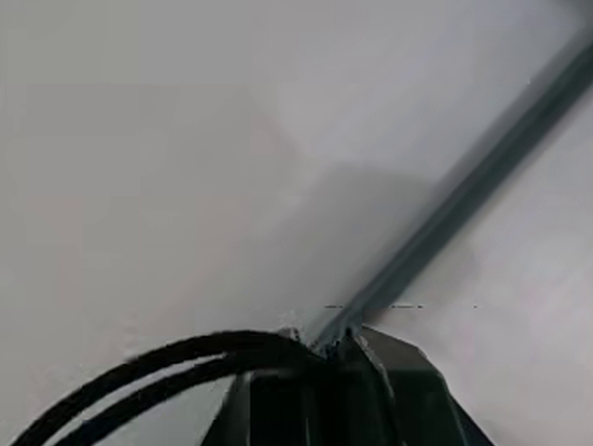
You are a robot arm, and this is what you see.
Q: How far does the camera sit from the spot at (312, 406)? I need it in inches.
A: 3.2 inches
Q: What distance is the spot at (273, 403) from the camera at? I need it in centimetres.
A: 8.1 centimetres
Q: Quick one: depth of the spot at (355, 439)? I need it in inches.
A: 2.9 inches
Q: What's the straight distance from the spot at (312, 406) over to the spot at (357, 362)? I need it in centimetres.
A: 0.8 centimetres
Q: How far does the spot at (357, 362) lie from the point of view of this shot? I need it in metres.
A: 0.084 metres
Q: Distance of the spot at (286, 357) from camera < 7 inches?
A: Yes
